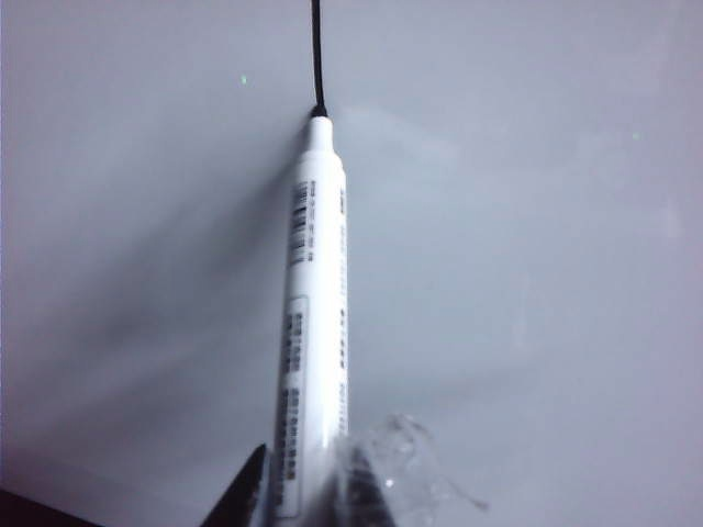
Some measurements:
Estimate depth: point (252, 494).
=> 8.2 cm.
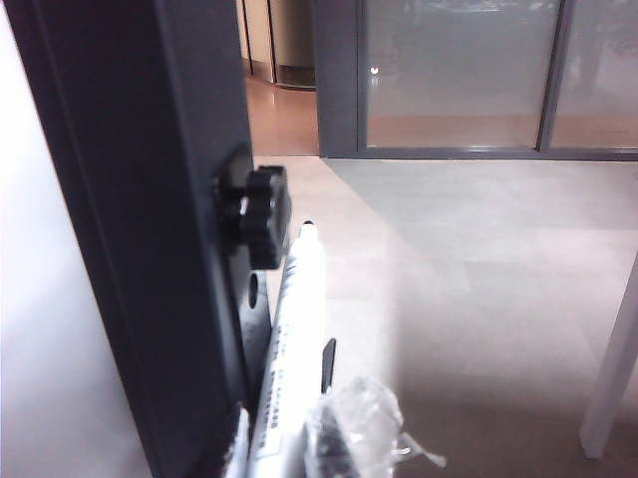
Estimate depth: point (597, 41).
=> 237.9 cm.
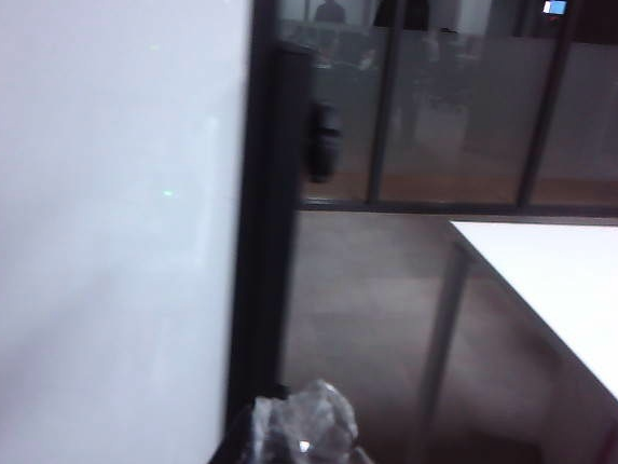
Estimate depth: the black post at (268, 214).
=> 29.2 cm.
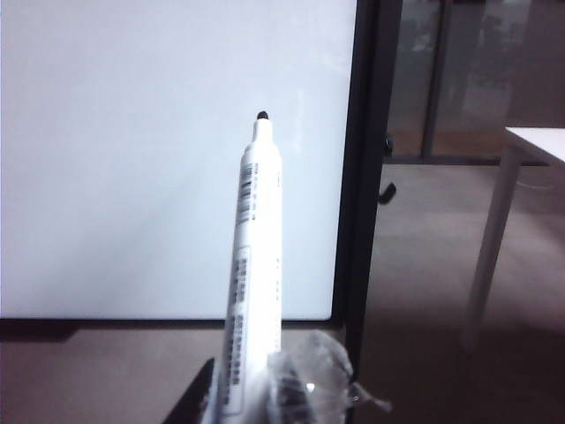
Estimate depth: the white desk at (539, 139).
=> 100.0 cm.
